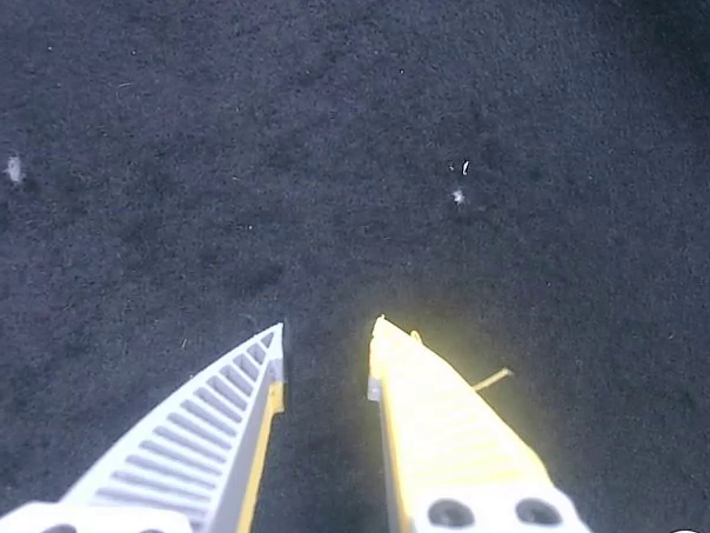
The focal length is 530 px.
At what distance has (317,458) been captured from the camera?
7.24 inches

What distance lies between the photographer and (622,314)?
242 millimetres

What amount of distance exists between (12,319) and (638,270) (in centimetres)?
25.5

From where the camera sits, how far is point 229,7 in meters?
0.222

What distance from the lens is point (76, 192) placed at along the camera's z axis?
183mm

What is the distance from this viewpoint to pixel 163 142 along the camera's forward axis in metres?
0.197

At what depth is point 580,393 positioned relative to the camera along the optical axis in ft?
0.735

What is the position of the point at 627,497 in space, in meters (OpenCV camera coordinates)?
(0.109, 0.092, 0.218)

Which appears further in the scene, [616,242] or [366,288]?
[616,242]

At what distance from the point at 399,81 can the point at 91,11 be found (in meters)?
0.127

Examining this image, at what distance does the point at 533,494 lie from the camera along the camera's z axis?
0.260 feet

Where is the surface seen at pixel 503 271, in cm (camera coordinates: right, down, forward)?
(6.3, 0.2, 22.8)

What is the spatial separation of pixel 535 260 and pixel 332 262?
9.3cm

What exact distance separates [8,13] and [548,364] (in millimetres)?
248

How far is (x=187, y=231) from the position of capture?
19.1cm

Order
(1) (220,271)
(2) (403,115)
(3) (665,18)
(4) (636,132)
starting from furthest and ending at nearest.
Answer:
1. (3) (665,18)
2. (4) (636,132)
3. (2) (403,115)
4. (1) (220,271)

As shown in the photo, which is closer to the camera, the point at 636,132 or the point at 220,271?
the point at 220,271

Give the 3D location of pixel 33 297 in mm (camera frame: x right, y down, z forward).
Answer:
(-103, 10, 170)

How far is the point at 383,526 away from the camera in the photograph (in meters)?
0.185

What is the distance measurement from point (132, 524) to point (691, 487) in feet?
0.793

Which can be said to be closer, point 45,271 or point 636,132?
point 45,271

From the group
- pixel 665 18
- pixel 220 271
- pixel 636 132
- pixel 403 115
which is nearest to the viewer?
pixel 220 271

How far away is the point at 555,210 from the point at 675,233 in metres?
0.069
